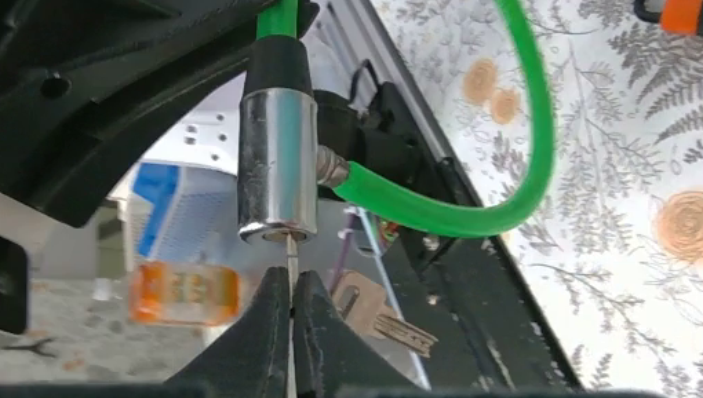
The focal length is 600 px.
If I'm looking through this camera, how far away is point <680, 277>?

35.5 centimetres from the camera.

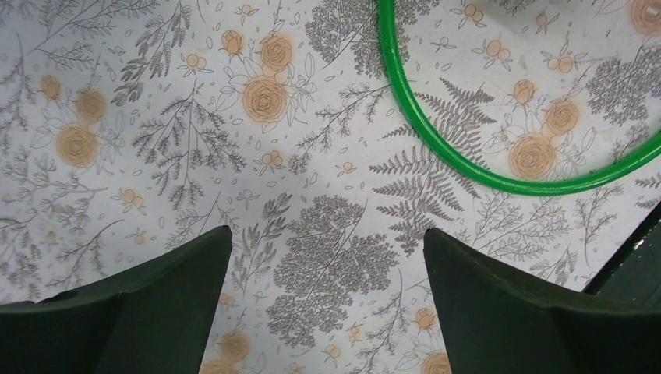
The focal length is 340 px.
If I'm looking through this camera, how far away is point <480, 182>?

28.7 centimetres from the camera.

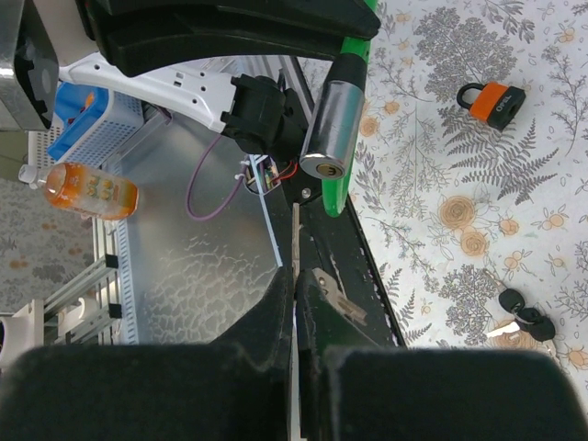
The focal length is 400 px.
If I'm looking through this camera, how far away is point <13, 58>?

14.4 centimetres from the camera.

